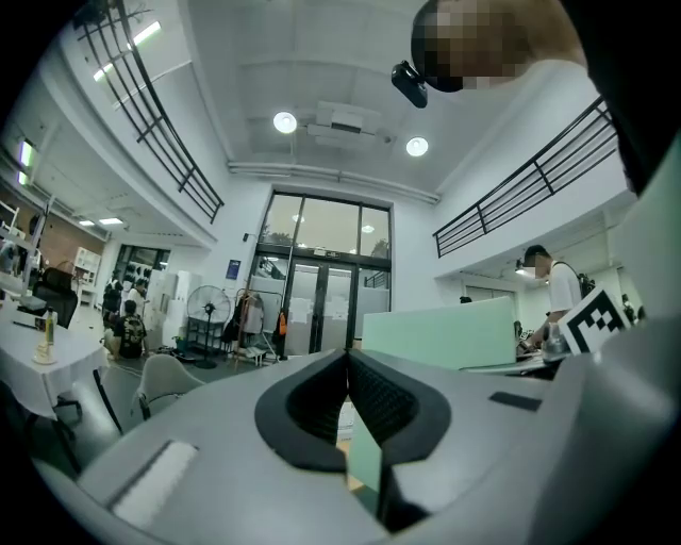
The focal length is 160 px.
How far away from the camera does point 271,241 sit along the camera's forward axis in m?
3.554

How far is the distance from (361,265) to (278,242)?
2013mm

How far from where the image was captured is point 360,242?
3.873 m

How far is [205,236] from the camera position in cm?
277.2

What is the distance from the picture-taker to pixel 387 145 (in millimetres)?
3269

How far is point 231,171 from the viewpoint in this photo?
3301 millimetres

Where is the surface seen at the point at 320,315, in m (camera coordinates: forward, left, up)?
(3.278, 0.458, -0.930)

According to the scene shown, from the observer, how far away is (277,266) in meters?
3.426

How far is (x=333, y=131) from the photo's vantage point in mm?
2714

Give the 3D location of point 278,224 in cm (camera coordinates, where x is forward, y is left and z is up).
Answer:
(369.0, 157.5, 115.8)

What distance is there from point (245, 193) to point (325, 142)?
228.6 cm

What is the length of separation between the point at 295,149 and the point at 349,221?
2258 mm

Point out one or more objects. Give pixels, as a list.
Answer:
- green folder (438,335)

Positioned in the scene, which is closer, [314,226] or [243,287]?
[243,287]

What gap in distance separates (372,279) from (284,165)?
3417 mm

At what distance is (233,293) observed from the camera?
286.4 cm

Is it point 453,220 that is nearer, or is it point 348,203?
point 453,220
